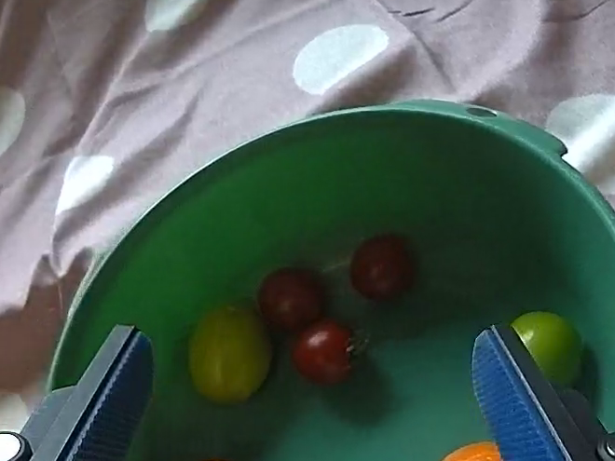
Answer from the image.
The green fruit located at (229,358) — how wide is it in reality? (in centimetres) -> 3.5
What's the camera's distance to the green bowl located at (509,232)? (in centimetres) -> 21.0
